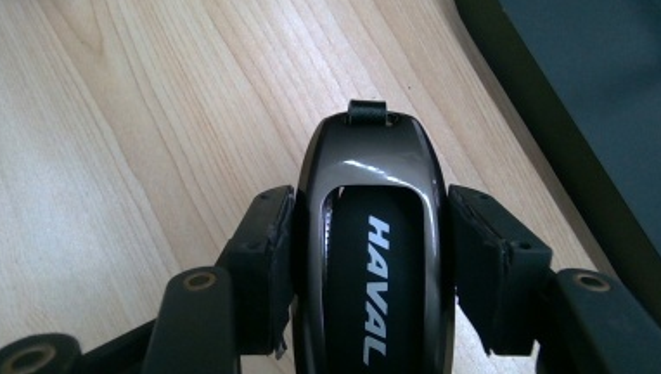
checking depth order, the wooden worktop at (128,116) or the glossy dark key fob at (371,246) nearer the camera? Tell me briefly.
=> The glossy dark key fob, by the look of it.
Work out how far the dark oval tray at (526,108) is from the camera's viewpoint. I need it in cm. Tell me briefly.
=> The camera is 17.7 cm from the dark oval tray at (526,108).
Please give distance of the wooden worktop at (128,116) from the glossy dark key fob at (371,246). I need it in cm. Tell me briefly.
=> I'd say 14.3 cm.
depth of the point at (450,208)
I need it in cm. Tell me briefly.
=> I'd estimate 9.3 cm.
Where along the depth axis is the point at (547,35), counting from the camera? I need it in cm. Tell me briefly.
=> The point at (547,35) sits about 19.1 cm away.
The dark oval tray at (526,108) from the point at (547,35), distance? I need it in cm. Tell me briefly.
=> It comes to 4.6 cm.
Can you see whether the point at (338,272) or the point at (289,40) is farther from the camera? Tell me briefly.
=> The point at (289,40) is more distant.
Is the point at (295,61) nearer than 43 cm to the camera or not? Yes or no?
=> Yes.
